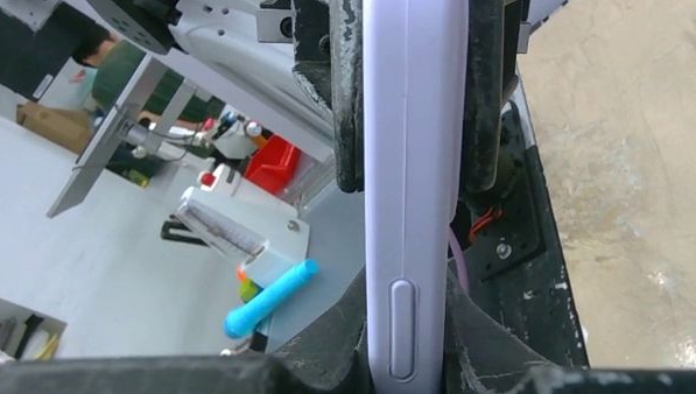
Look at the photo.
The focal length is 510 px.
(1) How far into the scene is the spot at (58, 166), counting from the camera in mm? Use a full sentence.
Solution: In this image, the depth of the spot at (58, 166) is roughly 2771 millimeters.
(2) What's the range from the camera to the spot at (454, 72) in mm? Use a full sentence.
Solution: As far as I can tell, the spot at (454, 72) is 63 millimeters from the camera.
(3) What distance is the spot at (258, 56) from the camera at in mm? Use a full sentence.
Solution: In camera coordinates, the spot at (258, 56) has a depth of 431 millimeters.
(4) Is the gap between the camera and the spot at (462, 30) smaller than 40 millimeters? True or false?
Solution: False
